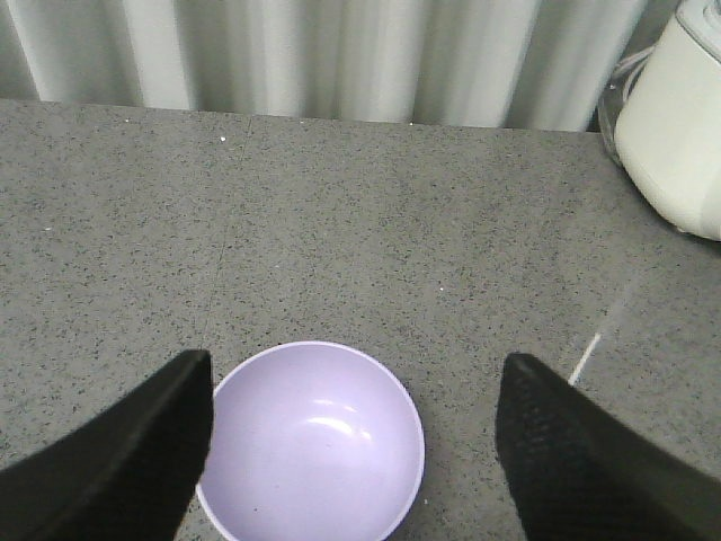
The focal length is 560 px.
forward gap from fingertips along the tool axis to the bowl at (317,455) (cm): 19.5
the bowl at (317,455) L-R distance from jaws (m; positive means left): 0.025
